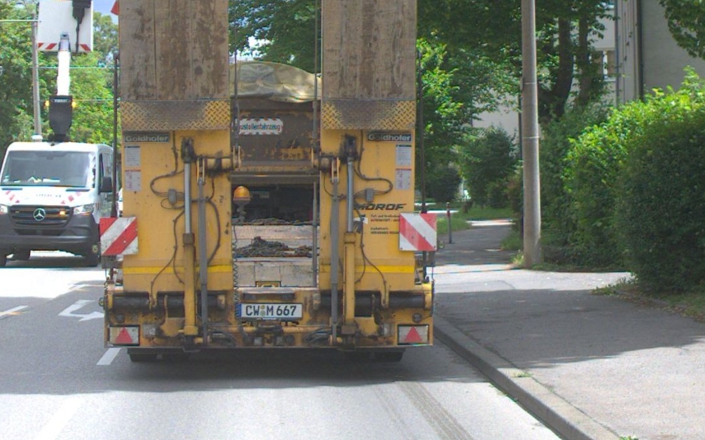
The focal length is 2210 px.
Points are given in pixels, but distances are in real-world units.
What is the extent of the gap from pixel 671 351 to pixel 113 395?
474cm

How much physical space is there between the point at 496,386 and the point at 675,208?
7459 millimetres

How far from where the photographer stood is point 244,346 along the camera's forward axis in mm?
16509

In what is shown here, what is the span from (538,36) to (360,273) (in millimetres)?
24434

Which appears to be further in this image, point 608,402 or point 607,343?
point 607,343

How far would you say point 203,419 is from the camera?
1464cm

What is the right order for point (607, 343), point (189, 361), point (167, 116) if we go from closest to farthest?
point (167, 116)
point (189, 361)
point (607, 343)

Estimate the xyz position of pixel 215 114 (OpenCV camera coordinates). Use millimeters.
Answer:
(-1006, -776, 16194)

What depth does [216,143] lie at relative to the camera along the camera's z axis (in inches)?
643

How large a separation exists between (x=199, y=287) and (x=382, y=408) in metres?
1.78

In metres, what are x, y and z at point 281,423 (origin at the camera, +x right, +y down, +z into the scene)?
(-0.46, 1.31, 14.32)

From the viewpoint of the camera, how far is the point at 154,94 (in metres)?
16.2

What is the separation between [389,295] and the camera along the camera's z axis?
16.5m

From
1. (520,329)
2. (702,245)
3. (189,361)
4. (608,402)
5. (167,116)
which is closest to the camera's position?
(608,402)

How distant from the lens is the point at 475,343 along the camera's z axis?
20308 mm

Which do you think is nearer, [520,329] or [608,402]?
[608,402]

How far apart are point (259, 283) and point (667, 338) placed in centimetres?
447

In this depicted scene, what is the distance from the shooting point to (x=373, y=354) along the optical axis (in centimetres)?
1633

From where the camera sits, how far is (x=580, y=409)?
14264 mm

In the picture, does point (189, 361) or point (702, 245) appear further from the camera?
point (702, 245)

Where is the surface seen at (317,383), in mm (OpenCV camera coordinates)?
(-269, 1266, 17134)

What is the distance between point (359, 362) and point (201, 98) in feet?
7.45

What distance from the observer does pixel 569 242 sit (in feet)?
139
